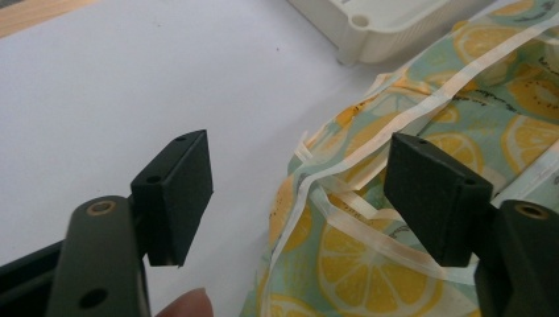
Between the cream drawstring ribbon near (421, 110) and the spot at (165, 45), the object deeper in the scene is the spot at (165, 45).
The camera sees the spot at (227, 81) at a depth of 22 cm.
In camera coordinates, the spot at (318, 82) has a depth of 23 cm.
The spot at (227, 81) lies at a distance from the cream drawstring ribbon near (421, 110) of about 14 cm.
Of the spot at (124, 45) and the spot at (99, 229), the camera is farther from the spot at (124, 45).
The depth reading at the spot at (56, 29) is 23 cm.
